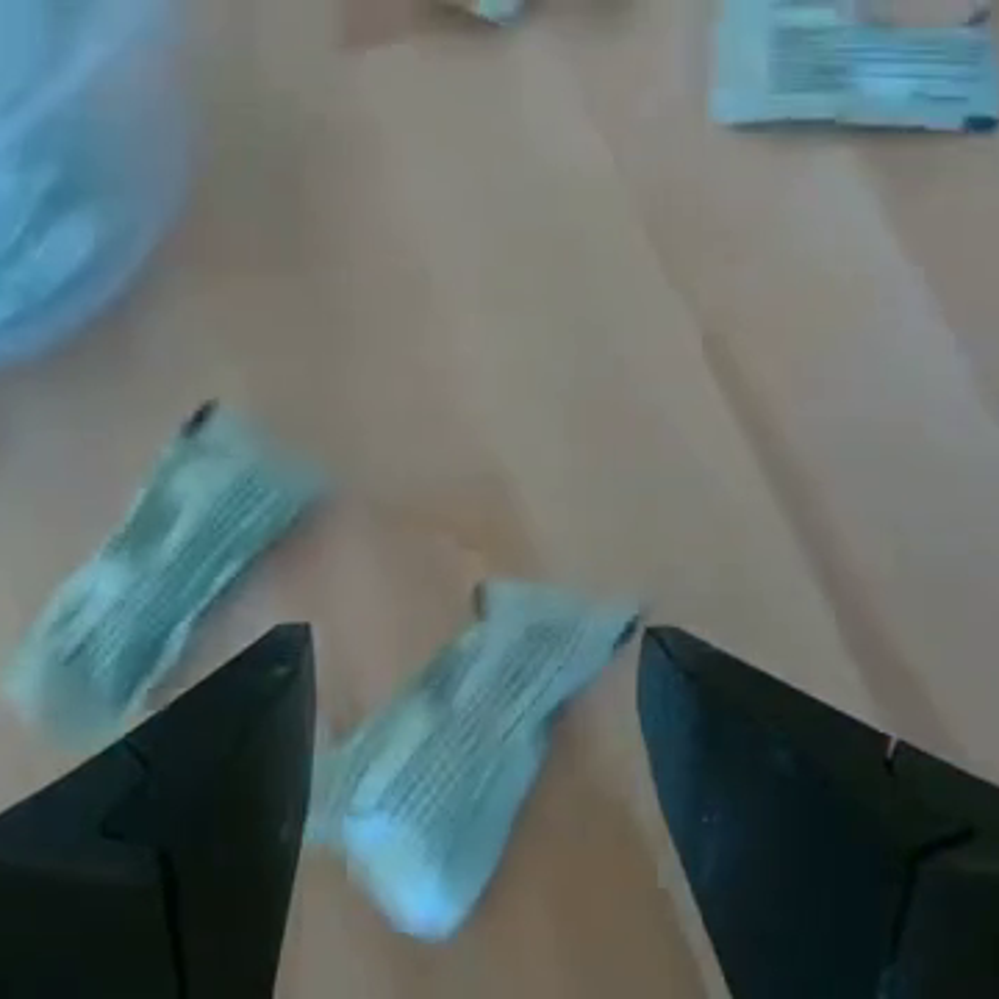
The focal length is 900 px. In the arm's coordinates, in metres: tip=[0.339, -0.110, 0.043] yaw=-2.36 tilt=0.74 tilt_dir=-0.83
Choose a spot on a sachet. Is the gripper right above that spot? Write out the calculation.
Sachet: pixel (459, 750)
Spot straight below the gripper: (459, 705)
Error right in the image ≈ 0.000 m
Error up in the image ≈ -0.007 m
Image right, in the arm's axes = (cos(yaw), sin(yaw)) = (cos(-2.36), sin(-2.36)) = (-0.710, -0.704)
Image up, in the arm's axes = (-sin(yaw), cos(yaw)) = (0.704, -0.710)
Move = error right * image right + error up * image up = 0.000 * (-0.710, -0.704) + (-0.007) * (0.704, -0.710) = (-0.005, 0.005) m
New position = tip + move = (0.339, -0.110) + (-0.005, 0.005) = (0.334, -0.105) m
Distance to move = sqrt((-0.005)^2 + 0.005^2) = 0.007 m
Lined up (within 0.02 m)? 0.007 < 0.02, so yes
